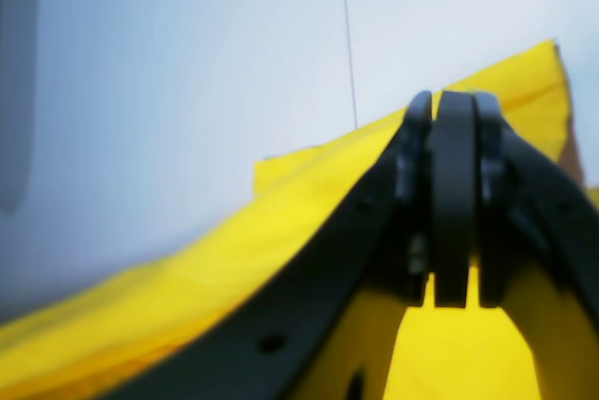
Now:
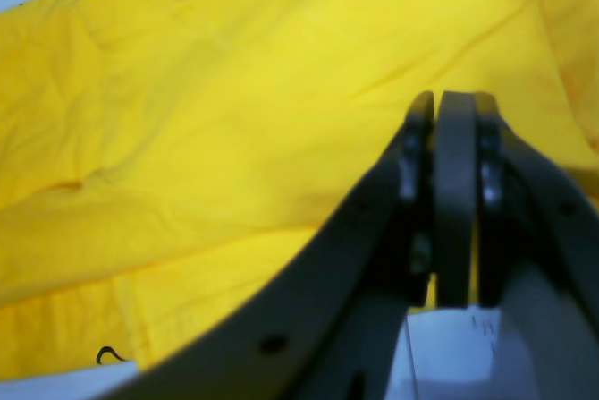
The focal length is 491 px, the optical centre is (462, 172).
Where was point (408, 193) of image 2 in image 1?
on the gripper
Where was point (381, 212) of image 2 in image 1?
on the gripper
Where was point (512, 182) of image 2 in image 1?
on the gripper
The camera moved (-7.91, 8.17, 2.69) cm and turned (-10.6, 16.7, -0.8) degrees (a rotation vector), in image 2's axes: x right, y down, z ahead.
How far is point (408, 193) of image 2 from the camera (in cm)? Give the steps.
Same point in image 1: it moves with the camera, so can't triangulate
Depth by eye ≈ 8.9 cm
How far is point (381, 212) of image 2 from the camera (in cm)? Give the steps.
Same point in image 1: it moves with the camera, so can't triangulate
Depth by eye ≈ 8.3 cm
